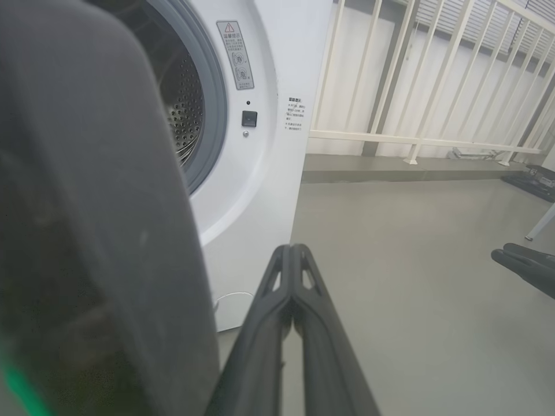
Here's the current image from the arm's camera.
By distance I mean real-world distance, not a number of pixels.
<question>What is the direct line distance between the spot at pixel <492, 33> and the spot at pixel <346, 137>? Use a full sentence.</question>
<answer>A straight line from the spot at pixel <492, 33> to the spot at pixel <346, 137> would be 107.7 cm long.</answer>
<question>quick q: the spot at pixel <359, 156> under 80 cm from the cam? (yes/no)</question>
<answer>No.</answer>
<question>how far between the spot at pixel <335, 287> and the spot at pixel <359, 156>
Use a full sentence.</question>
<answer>Taking depth into account, the spot at pixel <335, 287> and the spot at pixel <359, 156> are 102.8 cm apart.</answer>
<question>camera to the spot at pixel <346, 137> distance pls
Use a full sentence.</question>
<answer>The camera is separated from the spot at pixel <346, 137> by 141.1 cm.</answer>
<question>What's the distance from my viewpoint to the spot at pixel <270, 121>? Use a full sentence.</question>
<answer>The z-distance from the camera to the spot at pixel <270, 121> is 41.5 cm.</answer>
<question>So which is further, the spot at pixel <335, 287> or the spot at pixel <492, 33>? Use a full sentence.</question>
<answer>Of the spot at pixel <335, 287> and the spot at pixel <492, 33>, the one sitting further away is the spot at pixel <492, 33>.</answer>
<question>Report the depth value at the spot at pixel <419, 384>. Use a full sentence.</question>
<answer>Measured from the camera, the spot at pixel <419, 384> is 57.1 cm away.</answer>
